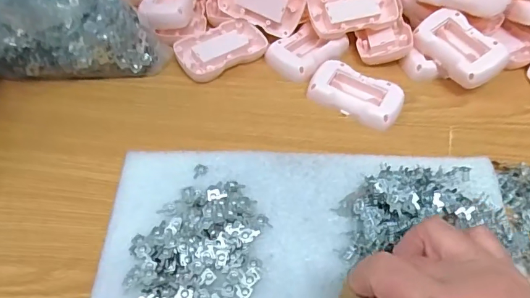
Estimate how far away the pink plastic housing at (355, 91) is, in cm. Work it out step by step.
Endpoints: (311, 77), (399, 112)
Physical size ≈ 8.9 cm
Size in the image = sqrt((399 - 311)^2 + (112 - 77)^2) = 95 px
Focal length ≈ 420 px
Depth = focal length * physical size / size in the image = 420 * 8.9 / 95 = 39.3 cm
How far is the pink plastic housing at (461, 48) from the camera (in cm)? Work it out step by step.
Endpoints: (422, 21), (495, 75)
Physical size ≈ 8.8 cm
Size in the image = sqrt((495 - 422)^2 + (75 - 21)^2) = 91 px
Depth = focal length * physical size / size in the image = 420 * 8.8 / 91 = 40.6 cm
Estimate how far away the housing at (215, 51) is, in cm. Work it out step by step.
Endpoints: (181, 67), (260, 30)
Physical size ≈ 8.7 cm
Size in the image = sqrt((260 - 181)^2 + (67 - 30)^2) = 87 px
Depth = focal length * physical size / size in the image = 420 * 8.7 / 87 = 42.0 cm
